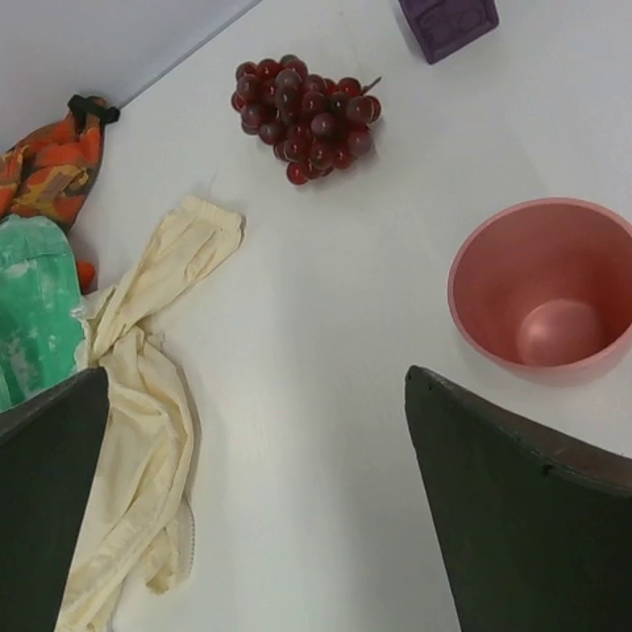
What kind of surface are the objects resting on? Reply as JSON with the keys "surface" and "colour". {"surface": "smooth, flat surface", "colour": "white"}
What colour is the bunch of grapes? The grapes are dark red.
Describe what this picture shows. Between two dark gripper fingers, a bunch of grapes, a round open container, a purple object and some crumpled fabric or bag-like items lie spread out.
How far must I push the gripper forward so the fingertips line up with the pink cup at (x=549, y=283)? 10.9cm
